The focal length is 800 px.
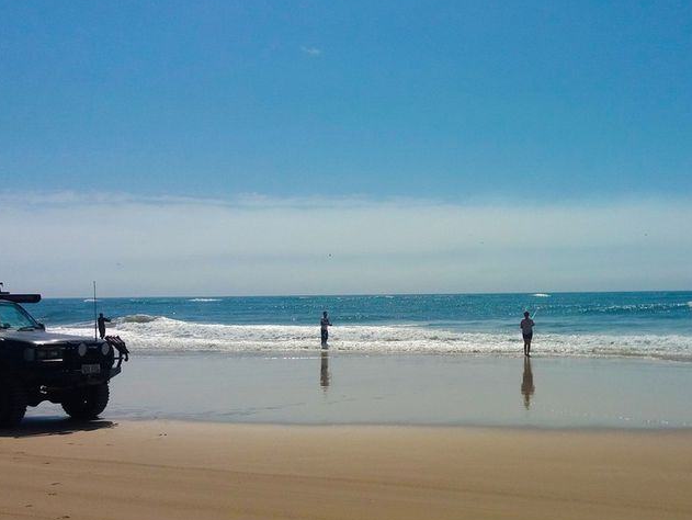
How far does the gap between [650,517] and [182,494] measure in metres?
4.23

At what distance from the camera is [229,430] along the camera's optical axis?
12.0m

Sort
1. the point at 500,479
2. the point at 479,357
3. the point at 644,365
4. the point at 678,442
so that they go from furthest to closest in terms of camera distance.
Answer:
the point at 479,357, the point at 644,365, the point at 678,442, the point at 500,479

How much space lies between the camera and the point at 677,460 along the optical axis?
9.12 metres

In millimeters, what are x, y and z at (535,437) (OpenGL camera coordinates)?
(2643, -2472, -10902)

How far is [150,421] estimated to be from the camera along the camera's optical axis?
43.5 ft

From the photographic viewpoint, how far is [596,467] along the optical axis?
8.62 metres

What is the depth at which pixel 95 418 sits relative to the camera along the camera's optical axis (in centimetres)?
1348

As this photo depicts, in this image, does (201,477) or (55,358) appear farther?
(55,358)

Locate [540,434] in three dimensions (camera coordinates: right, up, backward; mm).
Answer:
(2751, -2484, -11089)

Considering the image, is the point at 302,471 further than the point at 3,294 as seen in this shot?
No

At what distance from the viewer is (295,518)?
6.56 metres

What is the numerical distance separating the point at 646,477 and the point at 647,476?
7cm

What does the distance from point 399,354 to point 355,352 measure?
2315mm

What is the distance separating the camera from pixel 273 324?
65.1 metres

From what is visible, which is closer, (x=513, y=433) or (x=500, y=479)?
(x=500, y=479)

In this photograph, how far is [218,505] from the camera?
278 inches

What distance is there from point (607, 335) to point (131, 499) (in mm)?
34224

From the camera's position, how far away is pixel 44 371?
1208 cm

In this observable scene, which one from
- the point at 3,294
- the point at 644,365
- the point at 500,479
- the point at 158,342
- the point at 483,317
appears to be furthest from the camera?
the point at 483,317

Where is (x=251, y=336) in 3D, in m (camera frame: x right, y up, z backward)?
(-5.00, -4.12, -43.33)

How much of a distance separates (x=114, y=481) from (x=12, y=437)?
13.4 ft

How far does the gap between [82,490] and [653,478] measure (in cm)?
570
